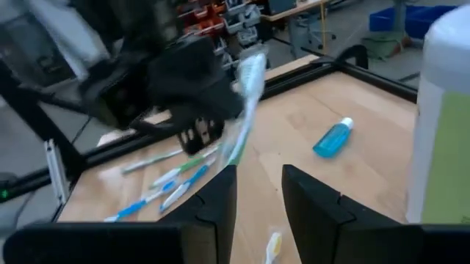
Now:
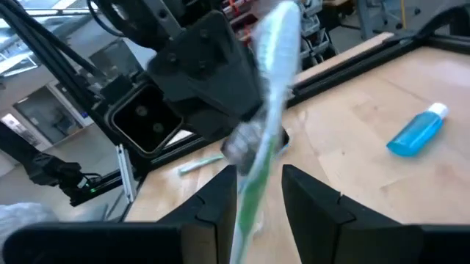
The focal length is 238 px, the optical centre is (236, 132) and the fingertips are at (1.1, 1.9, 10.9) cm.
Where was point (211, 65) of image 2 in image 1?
[197, 74]
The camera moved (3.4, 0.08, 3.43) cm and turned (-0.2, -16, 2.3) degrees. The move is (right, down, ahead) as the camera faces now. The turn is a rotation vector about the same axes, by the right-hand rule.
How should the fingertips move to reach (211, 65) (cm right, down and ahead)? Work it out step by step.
Same point in image 1: (197, 74)
Lens distortion: small
Without the rotation = (197, 74) rotated by (0.2, 16, -2.3) degrees = (262, 74)
Shift in x = 262 - 211 = 51 px
Pixels from centre = 262 - 236 = 26 px
Depth = (focal length × move right - pixels from centre × move ahead) / shift = (238 × 3.4 - 26 × 3.43) / 51 = (809.2 - 89.18) / 51 = 720.02 / 51 = 14.1 cm
Right of the camera = (x - centre x) × depth / focal length = (211 - 236) × 14.1 / 238 = -1.5 cm
Down from the camera = (y - centre y) × depth / focal length = (65 - 132) × 14.1 / 238 = -4.0 cm
Offset = (right, down, depth) - fingertips = (-1.5, -4.0, 14.1) - (1.1, 1.9, 10.9) = (-2.6, -5.9, 3.2) cm
Between the fingers? no
